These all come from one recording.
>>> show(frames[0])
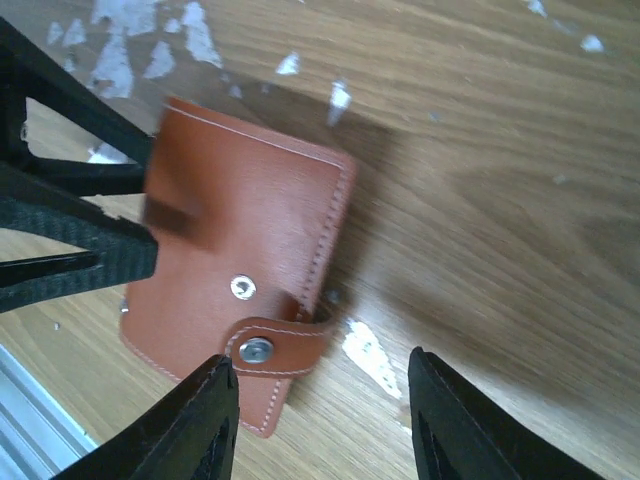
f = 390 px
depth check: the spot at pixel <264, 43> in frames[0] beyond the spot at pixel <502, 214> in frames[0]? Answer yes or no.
Yes.
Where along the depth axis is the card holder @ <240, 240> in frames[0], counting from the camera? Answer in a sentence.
Its depth is about 128 mm.
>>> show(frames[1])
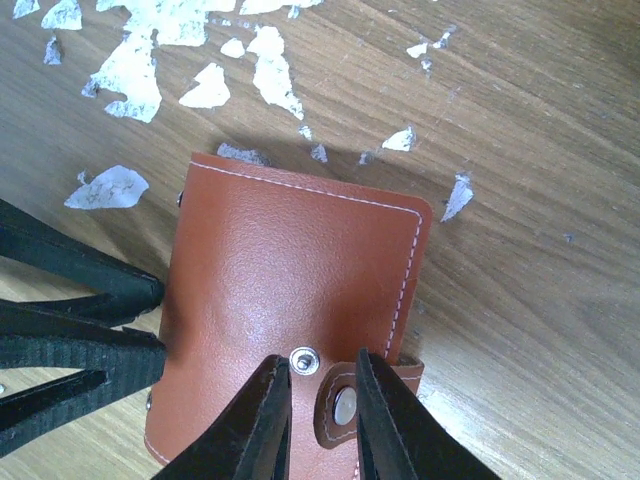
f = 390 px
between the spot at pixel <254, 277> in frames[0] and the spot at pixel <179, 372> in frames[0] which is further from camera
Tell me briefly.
The spot at pixel <179, 372> in frames[0], I'd say.
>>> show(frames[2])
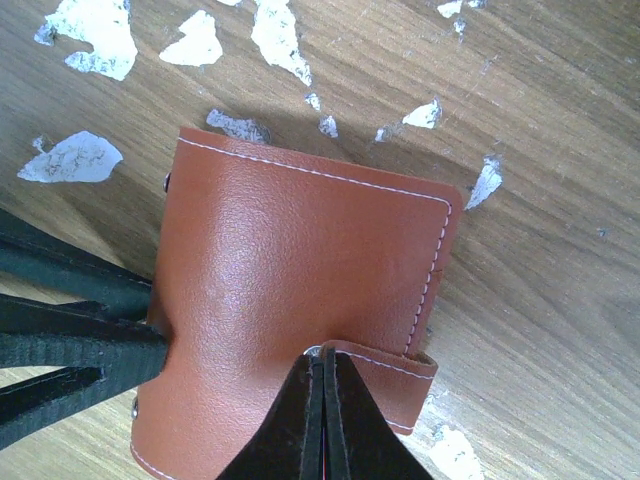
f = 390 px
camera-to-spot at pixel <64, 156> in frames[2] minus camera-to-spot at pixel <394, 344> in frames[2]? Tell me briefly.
About 21 mm further away.
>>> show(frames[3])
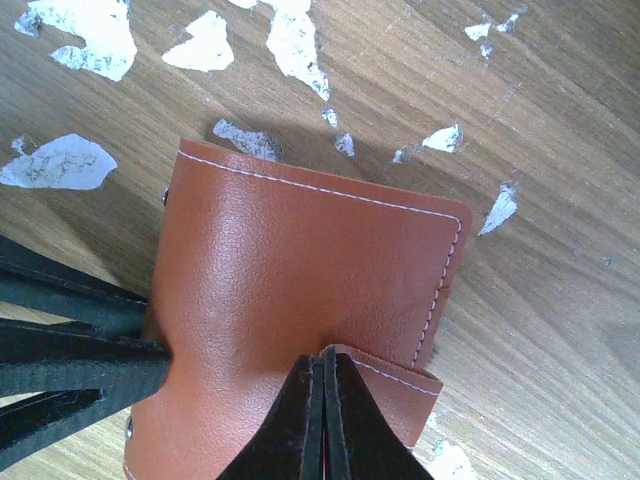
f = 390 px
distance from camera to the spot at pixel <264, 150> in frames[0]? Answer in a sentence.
The spot at pixel <264, 150> in frames[0] sits about 119 mm away.
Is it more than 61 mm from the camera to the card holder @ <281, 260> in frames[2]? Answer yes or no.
Yes.
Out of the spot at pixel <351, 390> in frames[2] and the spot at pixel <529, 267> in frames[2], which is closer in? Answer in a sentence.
Pretty sure it's the spot at pixel <351, 390> in frames[2].
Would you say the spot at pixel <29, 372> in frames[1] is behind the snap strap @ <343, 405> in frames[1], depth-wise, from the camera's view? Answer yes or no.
Yes.
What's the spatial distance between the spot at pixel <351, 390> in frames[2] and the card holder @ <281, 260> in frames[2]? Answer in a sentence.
My estimate is 37 mm.
